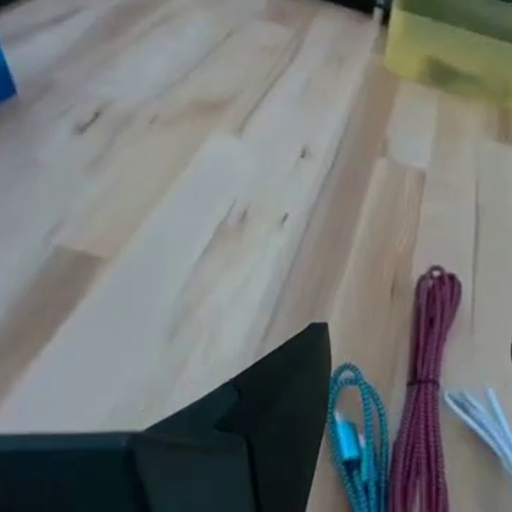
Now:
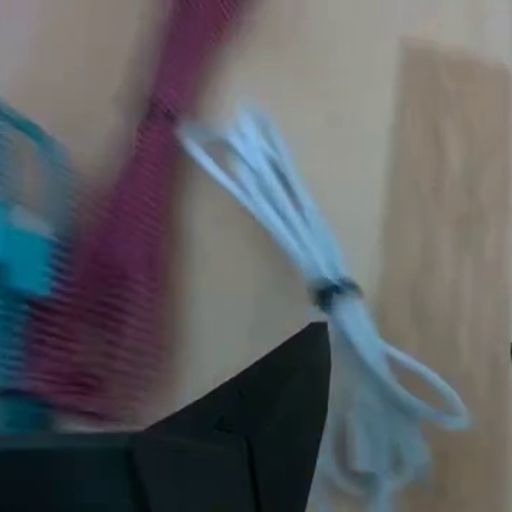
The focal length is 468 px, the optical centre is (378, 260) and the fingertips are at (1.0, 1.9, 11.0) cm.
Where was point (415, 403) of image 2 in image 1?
out of view
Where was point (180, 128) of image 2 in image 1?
[441, 391]
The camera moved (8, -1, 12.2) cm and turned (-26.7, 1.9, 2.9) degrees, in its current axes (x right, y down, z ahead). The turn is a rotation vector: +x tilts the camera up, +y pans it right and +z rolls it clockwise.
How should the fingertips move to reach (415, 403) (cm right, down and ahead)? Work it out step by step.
Match in image 1: out of view, so can't triangulate
Depth ~ 13.2 cm
Right of the camera = (x - centre x) * depth / focal length = (415 - 378) * 13.2 / 468 = 1.0 cm
Down from the camera = (y - centre y) * depth / focal length = (403 - 260) * 13.2 / 468 = 4.0 cm
From the fingertips = (right, down, depth) - fingertips = (1.0, 4.0, 13.2) - (1.0, 1.9, 11.0) = (0.0, 2.1, 2.2) cm
Between the fingers? no
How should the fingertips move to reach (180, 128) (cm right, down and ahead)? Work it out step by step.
Match in image 1: (441, 391)
Lens distortion: small
Without the rotation = (441, 391) rotated by (26.7, -1.9, -2.9) degrees = (425, 166)
Shift in x = 425 - 180 = 245 px
Pixels from centre = 425 - 378 = 47 px
Depth = (focal length * move right - pixels from centre * move ahead) / shift = (468 * 8 - 47 * 12.2) / 245 = (3744 - 573.4) / 245 = 3170.6 / 245 = 12.9 cm
Right of the camera = (x - centre x) * depth / focal length = (180 - 378) * 12.9 / 468 = -5.5 cm
Down from the camera = (y - centre y) * depth / focal length = (128 - 260) * 12.9 / 468 = -3.6 cm
From the fingertips = (right, down, depth) - fingertips = (-5.5, -3.6, 12.9) - (1.0, 1.9, 11.0) = (-6.5, -5.5, 1.9) cm
Between the fingers? no
